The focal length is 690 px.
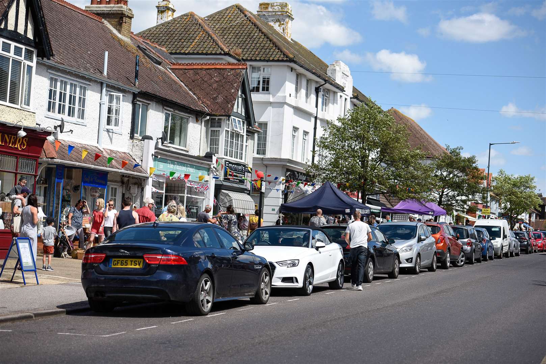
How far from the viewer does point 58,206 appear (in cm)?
2236

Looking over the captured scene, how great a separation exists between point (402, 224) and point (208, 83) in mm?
14434

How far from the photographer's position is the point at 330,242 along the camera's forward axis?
16.3m

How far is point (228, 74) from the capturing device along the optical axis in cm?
3375

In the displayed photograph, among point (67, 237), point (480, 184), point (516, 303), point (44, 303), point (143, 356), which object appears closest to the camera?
point (143, 356)

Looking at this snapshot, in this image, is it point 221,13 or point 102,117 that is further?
point 221,13

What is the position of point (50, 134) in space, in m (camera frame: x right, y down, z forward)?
(-6.70, -1.42, 20.84)

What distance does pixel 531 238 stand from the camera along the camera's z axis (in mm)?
53969

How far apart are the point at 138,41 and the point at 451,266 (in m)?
17.6

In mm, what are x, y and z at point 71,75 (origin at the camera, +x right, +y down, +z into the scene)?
(-6695, -3552, 23000)

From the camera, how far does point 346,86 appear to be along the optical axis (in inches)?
1908

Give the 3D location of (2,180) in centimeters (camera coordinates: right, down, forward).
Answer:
(-765, -4, 1956)

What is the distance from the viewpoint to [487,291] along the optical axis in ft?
54.9

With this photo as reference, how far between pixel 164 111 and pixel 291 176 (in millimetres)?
13759

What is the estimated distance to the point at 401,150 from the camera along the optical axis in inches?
1373

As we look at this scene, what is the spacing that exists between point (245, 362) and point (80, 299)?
557cm

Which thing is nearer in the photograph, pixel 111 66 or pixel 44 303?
pixel 44 303

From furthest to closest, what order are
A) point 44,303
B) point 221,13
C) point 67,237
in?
point 221,13 → point 67,237 → point 44,303

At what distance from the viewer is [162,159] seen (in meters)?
28.1

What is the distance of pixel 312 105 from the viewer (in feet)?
142

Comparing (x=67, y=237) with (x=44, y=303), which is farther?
(x=67, y=237)

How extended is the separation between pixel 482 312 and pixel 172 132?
1925cm

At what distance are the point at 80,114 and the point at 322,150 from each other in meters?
17.1
